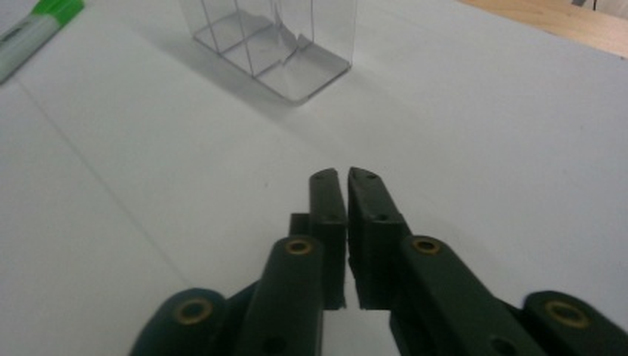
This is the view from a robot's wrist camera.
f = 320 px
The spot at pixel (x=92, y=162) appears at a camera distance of 19 centimetres.
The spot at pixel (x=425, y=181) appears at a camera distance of 17 centimetres.
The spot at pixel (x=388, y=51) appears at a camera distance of 24 centimetres.
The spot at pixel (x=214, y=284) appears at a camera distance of 15 centimetres.
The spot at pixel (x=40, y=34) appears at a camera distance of 26 centimetres.
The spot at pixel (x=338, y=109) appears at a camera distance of 21 centimetres.
